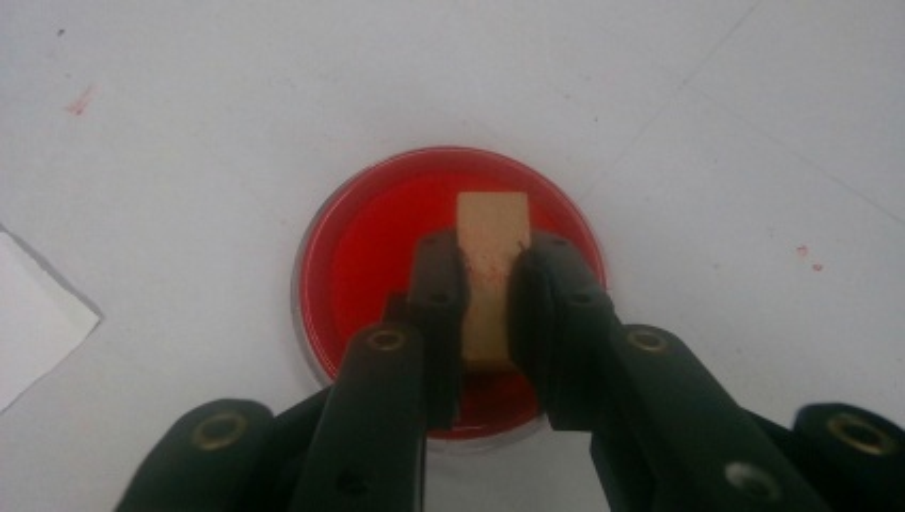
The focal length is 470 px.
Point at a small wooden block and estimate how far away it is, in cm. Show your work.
Position in the image: (491, 212)
Edges: (493, 193), (493, 370)
Span in pixels = 370 - 193 = 177 px
Physical span ≈ 3.6 cm
Depth = focal length * physical span / span in pixels = 470 * 3.6 / 177 = 9.6 cm
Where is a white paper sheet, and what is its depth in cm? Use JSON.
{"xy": [48, 323], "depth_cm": 11.9}
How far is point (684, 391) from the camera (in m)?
0.059
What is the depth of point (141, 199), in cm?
13.4
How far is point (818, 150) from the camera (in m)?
0.156
